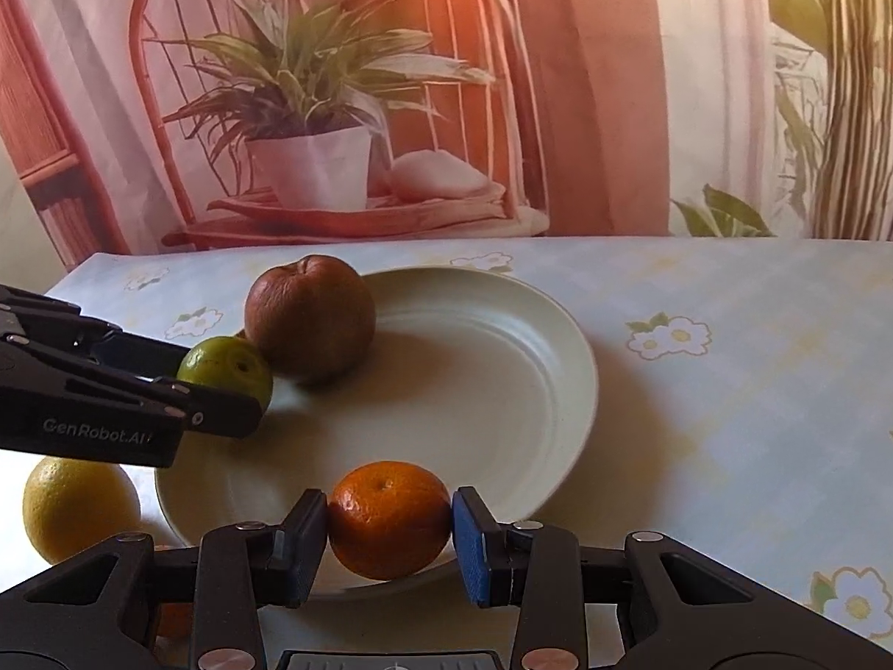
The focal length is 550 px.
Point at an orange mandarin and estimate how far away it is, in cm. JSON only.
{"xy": [388, 518], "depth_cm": 13.4}
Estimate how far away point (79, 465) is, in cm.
20.3
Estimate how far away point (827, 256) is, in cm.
27.1
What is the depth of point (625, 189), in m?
0.425
